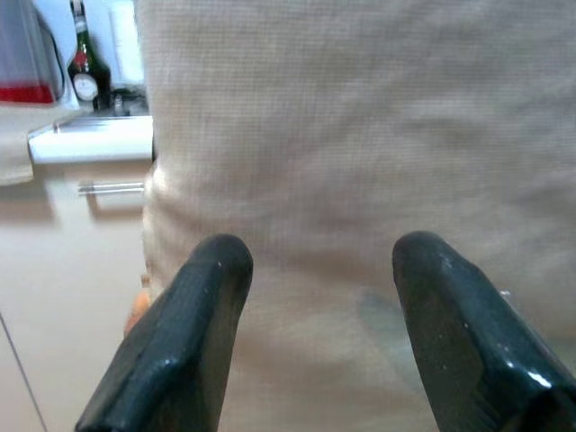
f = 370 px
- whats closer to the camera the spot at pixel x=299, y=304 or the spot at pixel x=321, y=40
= spot at pixel x=321, y=40
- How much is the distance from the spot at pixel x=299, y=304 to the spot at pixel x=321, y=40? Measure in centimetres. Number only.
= 11.1
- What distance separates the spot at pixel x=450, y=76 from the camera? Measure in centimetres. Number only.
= 13.7
